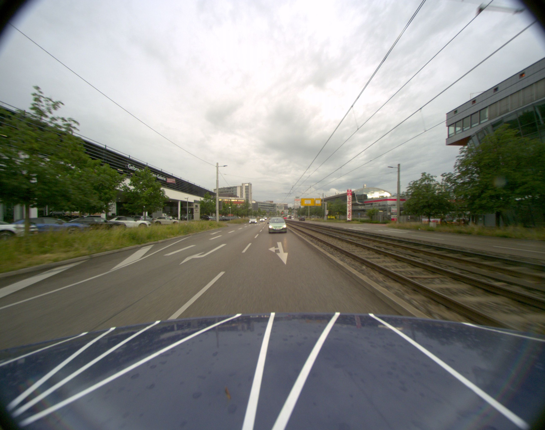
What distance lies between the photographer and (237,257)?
26.6ft

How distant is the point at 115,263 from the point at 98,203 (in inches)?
198

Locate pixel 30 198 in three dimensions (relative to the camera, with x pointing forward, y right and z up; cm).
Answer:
(837, -1063, 83)

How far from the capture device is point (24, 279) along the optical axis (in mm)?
5930

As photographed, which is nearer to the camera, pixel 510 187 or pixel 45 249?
pixel 45 249

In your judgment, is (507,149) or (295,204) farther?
(295,204)

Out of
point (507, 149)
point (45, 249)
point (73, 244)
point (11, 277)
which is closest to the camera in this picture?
point (11, 277)

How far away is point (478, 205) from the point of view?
17959 mm

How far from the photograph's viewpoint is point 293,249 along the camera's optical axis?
953 cm

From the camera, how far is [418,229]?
24835mm

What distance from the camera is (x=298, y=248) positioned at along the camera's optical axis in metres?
9.89

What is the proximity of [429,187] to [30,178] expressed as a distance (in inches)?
1547

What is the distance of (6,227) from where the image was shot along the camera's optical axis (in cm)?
1172

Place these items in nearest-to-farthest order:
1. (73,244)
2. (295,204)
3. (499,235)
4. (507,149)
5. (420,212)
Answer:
(73,244)
(499,235)
(507,149)
(420,212)
(295,204)

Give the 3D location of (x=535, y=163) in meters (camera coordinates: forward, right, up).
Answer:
(17.51, 24.01, 4.87)

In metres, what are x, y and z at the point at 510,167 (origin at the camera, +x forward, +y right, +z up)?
(17.26, 21.38, 4.51)

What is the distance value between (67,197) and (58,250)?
241 centimetres

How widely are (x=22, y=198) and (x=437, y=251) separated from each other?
17.9 metres

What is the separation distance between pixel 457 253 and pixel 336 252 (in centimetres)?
479

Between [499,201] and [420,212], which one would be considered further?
[420,212]

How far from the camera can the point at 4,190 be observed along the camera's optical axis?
6.61m

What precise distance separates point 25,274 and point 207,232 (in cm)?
1698

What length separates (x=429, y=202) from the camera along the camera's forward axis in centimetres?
2634
